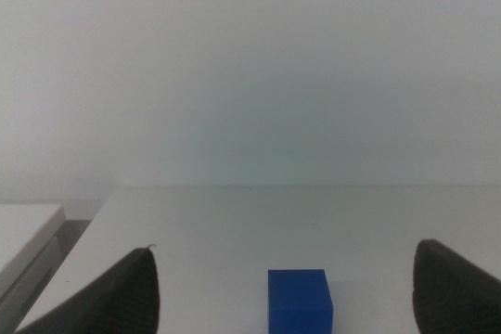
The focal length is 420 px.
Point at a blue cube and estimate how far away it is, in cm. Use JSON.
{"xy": [300, 300], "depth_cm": 33.4}
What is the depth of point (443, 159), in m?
0.637
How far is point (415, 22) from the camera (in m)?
0.560
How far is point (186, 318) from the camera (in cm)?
38.8
